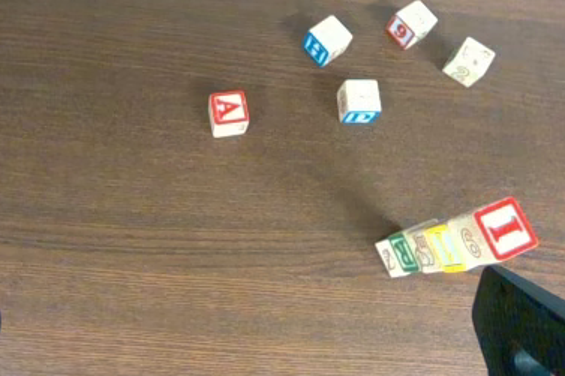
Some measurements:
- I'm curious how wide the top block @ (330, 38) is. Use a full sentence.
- From the image, the width of the top block @ (330, 38) is estimated at 0.040 m.
